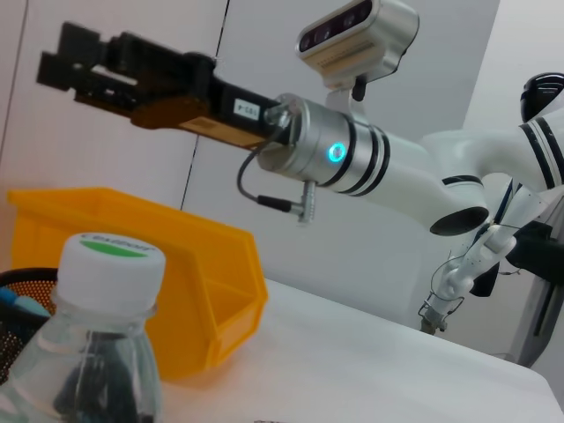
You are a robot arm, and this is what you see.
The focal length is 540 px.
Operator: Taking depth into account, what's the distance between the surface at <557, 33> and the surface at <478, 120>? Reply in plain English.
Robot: About 0.45m, straight-line.
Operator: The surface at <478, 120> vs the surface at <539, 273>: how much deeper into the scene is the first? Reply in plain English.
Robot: 0.42m, approximately.
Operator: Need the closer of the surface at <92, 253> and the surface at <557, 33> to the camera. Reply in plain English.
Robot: The surface at <92, 253> is closer.
